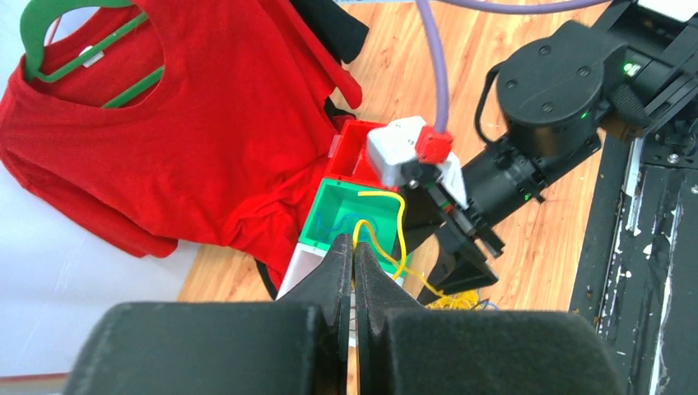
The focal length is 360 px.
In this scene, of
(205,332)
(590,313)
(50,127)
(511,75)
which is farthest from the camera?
(590,313)

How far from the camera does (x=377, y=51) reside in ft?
2.61

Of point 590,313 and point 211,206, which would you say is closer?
point 590,313

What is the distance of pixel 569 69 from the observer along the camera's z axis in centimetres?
20.9

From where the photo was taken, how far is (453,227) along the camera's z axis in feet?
0.86

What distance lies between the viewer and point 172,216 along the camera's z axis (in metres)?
0.62

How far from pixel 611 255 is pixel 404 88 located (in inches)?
18.42

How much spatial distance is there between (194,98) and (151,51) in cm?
8.3

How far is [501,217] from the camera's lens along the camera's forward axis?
11.48 inches

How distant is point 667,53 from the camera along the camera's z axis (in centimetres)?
24.1

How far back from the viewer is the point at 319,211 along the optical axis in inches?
24.71

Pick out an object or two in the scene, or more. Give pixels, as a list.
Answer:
- yellow cable (400, 234)

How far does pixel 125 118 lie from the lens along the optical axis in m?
0.48

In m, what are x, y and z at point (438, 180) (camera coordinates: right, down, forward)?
(0.062, -0.015, 0.266)

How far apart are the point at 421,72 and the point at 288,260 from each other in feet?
1.51

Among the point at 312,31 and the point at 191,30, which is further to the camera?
the point at 312,31

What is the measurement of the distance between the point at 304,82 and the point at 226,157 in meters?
0.20

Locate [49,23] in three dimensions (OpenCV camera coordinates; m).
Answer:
(-0.328, -0.191, 0.378)
